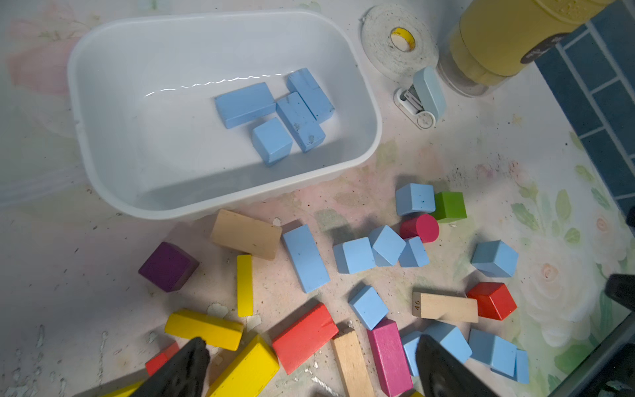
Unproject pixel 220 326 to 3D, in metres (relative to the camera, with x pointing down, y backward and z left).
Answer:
(0.089, -0.186, 0.075)

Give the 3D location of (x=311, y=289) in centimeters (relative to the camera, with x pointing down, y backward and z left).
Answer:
(7.2, -22.0, -0.1)

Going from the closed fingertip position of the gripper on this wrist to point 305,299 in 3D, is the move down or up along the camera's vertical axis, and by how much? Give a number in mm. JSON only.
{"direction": "down", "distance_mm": 34}

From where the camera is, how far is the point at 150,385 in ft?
0.22

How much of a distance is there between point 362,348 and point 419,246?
0.12m

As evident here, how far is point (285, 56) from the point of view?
0.26 metres

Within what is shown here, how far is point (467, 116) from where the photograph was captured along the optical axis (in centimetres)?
34.0

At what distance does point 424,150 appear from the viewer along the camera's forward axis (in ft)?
1.01

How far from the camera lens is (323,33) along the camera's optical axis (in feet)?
0.79

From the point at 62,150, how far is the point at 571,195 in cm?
67.2

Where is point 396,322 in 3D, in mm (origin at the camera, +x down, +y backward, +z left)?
(114, -247, -96)

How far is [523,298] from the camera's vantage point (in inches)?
11.58

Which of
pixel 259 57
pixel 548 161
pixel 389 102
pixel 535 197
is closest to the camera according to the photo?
pixel 259 57

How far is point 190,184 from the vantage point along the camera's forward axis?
226 millimetres

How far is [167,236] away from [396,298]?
0.818 ft

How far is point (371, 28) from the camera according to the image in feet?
1.05

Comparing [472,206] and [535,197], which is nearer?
[472,206]

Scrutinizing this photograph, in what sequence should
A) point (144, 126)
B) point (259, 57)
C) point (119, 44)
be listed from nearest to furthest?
point (119, 44)
point (144, 126)
point (259, 57)

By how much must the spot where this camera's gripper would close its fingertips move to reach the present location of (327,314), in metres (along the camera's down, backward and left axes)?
(0.043, -0.123, -0.016)

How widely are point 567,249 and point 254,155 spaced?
1.526 ft

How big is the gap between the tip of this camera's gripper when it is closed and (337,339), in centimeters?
14.0

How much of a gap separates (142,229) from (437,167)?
1.168 ft

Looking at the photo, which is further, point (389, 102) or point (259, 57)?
point (389, 102)

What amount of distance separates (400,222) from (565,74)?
0.49m

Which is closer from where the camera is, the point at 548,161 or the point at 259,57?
the point at 259,57

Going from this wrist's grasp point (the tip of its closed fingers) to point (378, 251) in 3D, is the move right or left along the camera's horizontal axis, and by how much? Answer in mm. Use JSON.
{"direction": "right", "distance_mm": 70}

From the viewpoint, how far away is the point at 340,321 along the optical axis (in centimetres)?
23.4
